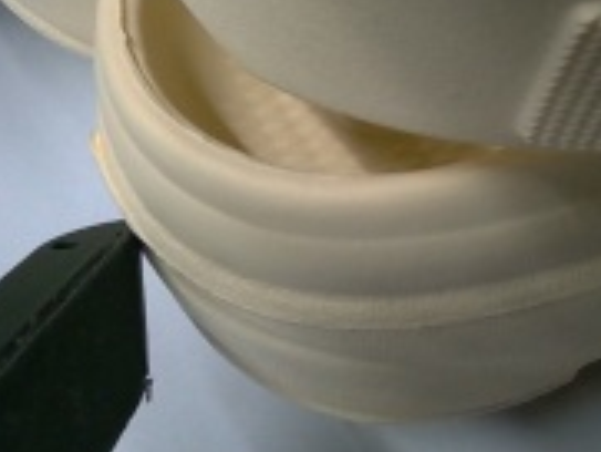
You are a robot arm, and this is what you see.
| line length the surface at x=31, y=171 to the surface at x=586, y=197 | 13.0 cm |
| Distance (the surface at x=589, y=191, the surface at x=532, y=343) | 2.0 cm |
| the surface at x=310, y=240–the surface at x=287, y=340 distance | 1.4 cm |
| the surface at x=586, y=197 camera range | 6.7 cm |
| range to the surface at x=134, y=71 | 7.8 cm |
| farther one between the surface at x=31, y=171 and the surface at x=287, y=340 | The surface at x=31, y=171 |
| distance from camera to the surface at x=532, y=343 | 7.8 cm |
